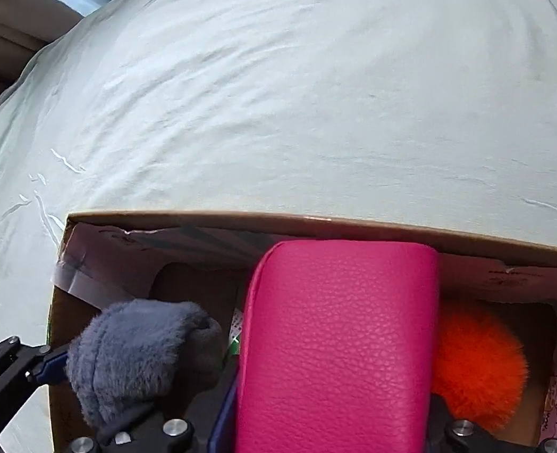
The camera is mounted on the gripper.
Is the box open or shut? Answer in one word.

open

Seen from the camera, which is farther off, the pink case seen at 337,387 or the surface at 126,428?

the surface at 126,428

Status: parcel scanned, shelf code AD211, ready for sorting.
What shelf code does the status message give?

The shelf code is AD211.

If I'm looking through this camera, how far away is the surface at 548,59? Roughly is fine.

about 0.17m

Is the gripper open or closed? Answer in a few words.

open, with its jaws apart

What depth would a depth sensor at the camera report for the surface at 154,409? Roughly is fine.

about 0.12m

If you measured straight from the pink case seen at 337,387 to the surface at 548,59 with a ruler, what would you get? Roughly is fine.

about 0.30m

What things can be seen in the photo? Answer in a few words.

pink case, grey plush item, orange fluffy ball, box, pale sheet, gripper

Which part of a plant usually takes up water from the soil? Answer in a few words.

the roots

